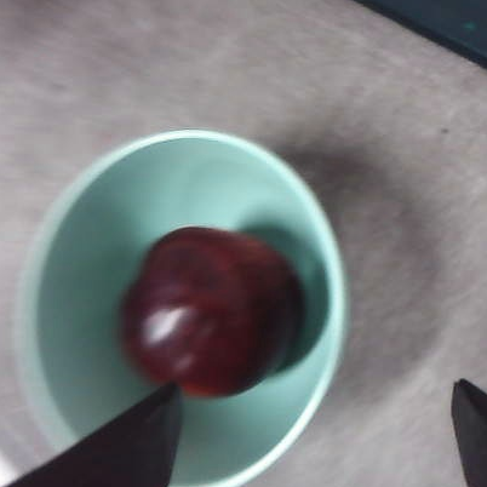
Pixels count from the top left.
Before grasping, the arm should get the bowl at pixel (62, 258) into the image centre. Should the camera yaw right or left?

Left

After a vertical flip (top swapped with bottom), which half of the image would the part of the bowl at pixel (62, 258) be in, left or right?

Left

